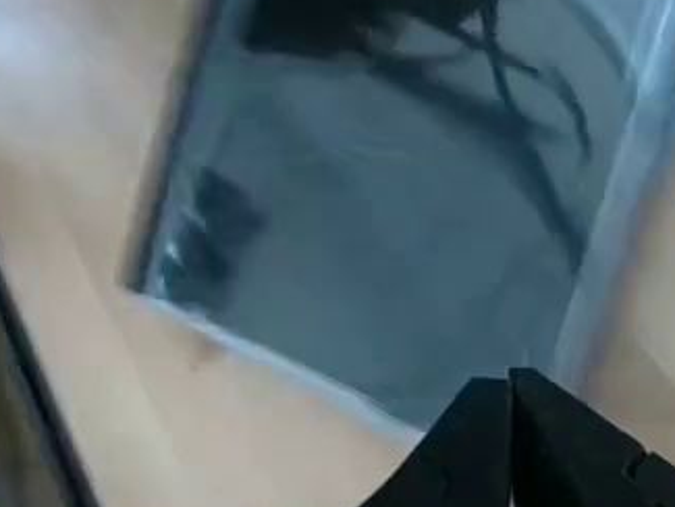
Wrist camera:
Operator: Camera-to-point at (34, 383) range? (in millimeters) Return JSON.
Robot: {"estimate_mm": 286}
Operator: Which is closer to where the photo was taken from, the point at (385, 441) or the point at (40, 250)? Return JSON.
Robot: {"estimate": "point at (385, 441)"}
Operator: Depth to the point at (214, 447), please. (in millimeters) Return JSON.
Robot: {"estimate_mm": 219}
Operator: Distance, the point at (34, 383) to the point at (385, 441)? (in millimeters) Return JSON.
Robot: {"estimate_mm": 169}
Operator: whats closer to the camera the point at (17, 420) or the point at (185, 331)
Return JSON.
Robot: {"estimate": "point at (185, 331)"}
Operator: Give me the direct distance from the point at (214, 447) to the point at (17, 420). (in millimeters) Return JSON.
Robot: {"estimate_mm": 116}
